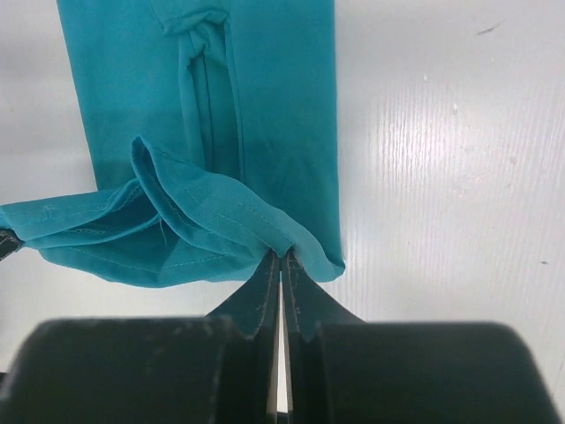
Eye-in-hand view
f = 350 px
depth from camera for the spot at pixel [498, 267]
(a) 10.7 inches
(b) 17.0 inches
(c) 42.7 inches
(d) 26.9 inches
a
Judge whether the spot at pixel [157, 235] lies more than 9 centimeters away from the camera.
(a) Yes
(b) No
a
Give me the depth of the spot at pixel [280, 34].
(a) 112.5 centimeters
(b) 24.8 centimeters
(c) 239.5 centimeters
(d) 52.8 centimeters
b
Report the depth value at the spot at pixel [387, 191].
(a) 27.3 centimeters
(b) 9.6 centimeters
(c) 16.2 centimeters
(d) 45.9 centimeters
a
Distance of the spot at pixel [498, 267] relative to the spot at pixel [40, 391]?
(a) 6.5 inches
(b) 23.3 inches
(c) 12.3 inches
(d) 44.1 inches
c
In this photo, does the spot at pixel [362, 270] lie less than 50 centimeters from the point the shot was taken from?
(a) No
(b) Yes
b
